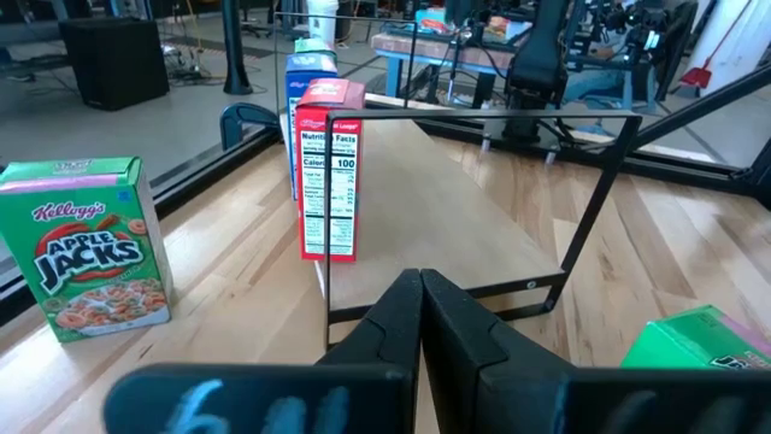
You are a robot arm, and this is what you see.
Is the gap between the fingertips and the blue box at (309, 65) smaller than 57cm?
Answer: yes
quick check: the green box at (694, 339) left or right of the tool tip
Answer: My answer: right.
Along the gripper's own up/down axis, how far is the green box at (694, 339) from the gripper's pointing line, in cm?
Answer: 5.1cm down in the wrist view.
